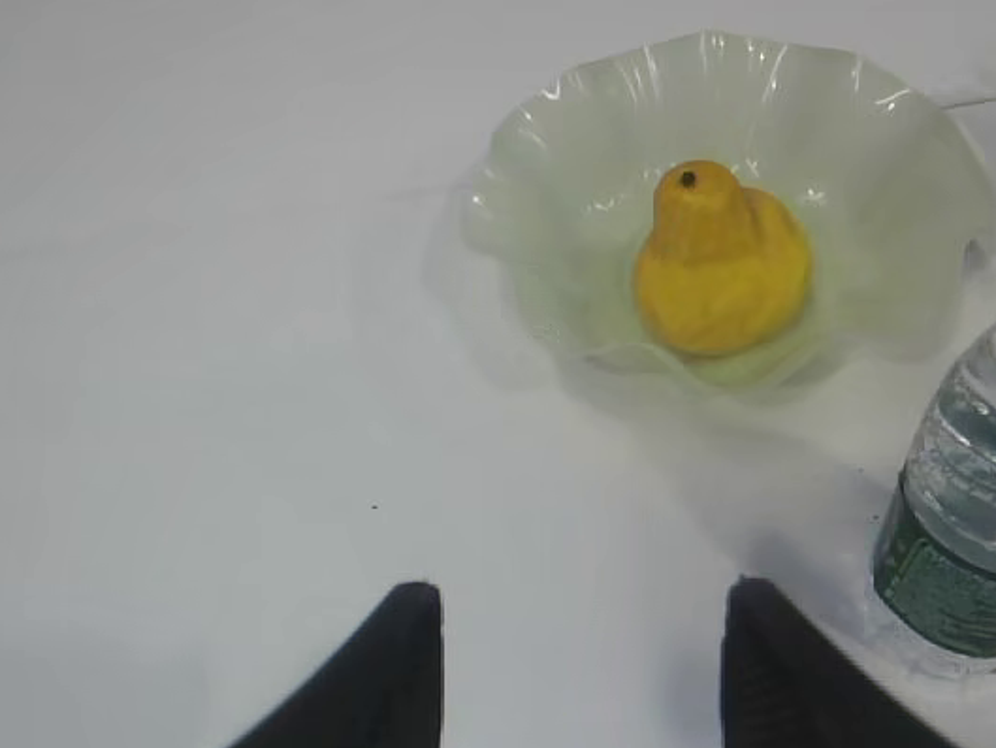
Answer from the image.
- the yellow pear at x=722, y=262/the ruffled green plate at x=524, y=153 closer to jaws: yellow pear
